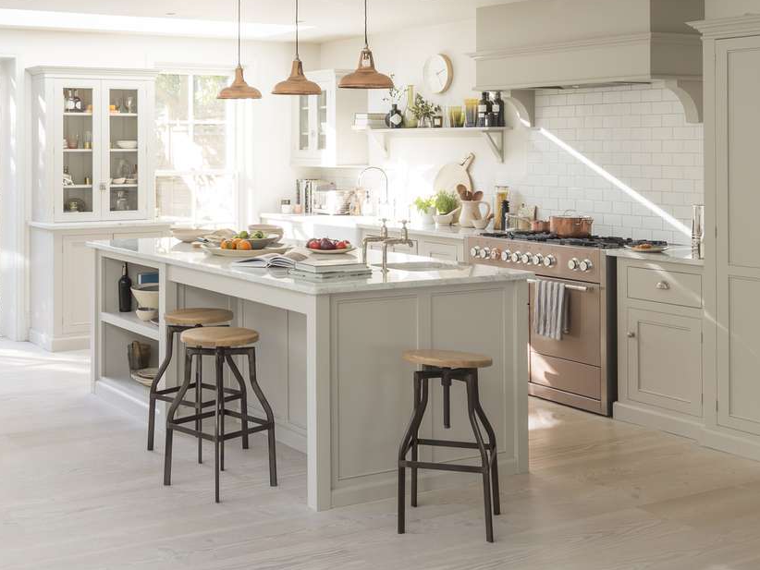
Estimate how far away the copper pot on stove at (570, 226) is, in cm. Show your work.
Edge pixels: (548, 225), (592, 225)
Actual size ≈ 27.6 cm
Size in the image = 592 - 548 = 44 px
Focal length ≈ 1050 px
Distance from the camera = focal length · actual size / size in the image = 1050 · 27.6 / 44 = 658.6 cm
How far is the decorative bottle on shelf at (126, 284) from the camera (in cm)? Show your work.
Edge pixels: (124, 262), (126, 313)
Actual size ≈ 31.2 cm
Size in the image = √((126 - 124)² + (313 - 262)²) = 51 px
Distance from the camera = focal length · actual size / size in the image = 1050 · 31.2 / 51 = 642.4 cm
